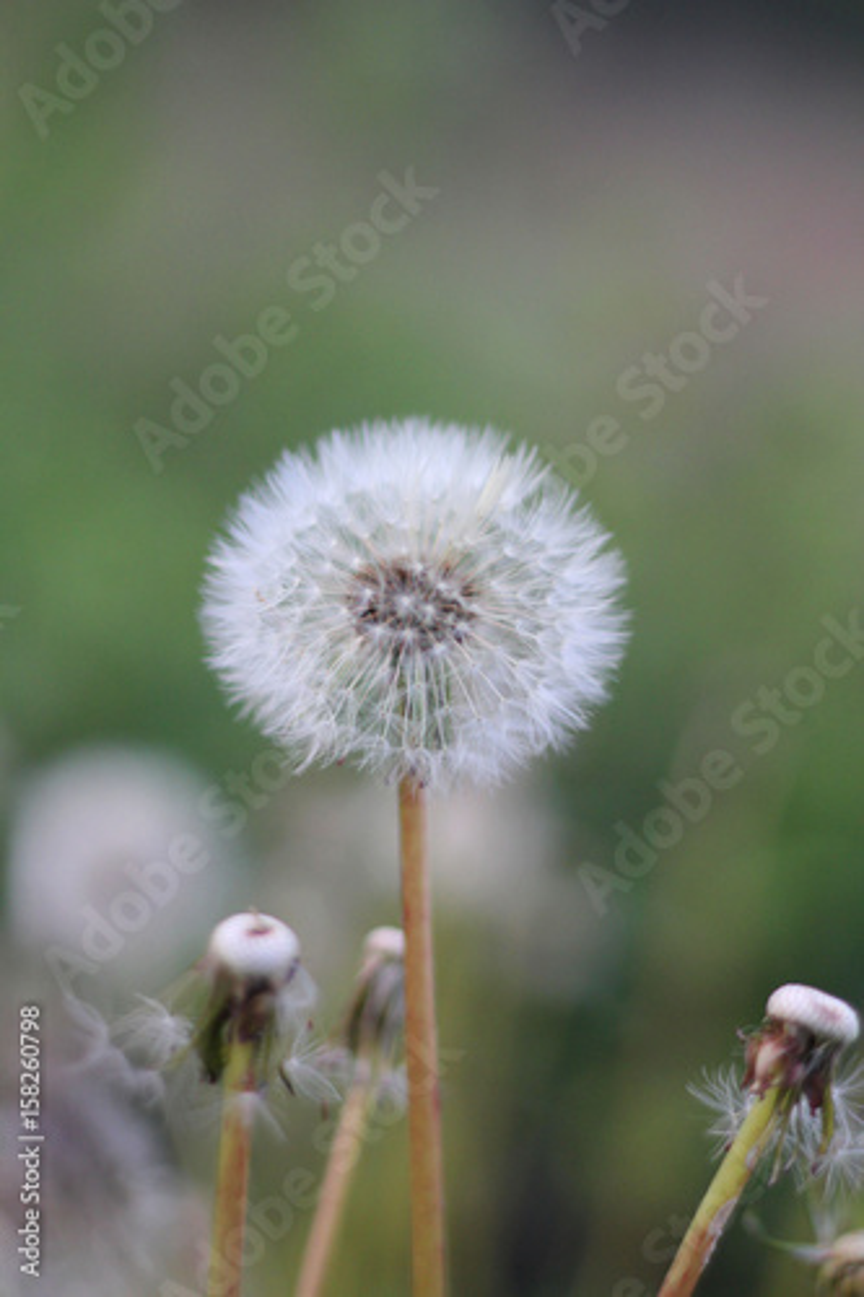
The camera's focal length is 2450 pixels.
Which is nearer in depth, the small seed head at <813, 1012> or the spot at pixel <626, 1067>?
The small seed head at <813, 1012>, it seems.
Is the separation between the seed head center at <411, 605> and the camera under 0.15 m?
Nope
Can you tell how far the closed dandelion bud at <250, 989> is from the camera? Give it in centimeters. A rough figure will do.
The depth is 23 cm.
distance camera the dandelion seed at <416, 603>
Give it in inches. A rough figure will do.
11 in.
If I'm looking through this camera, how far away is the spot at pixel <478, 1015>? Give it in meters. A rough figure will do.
It's roughly 0.42 m from the lens.
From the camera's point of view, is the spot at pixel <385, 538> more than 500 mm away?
Nope
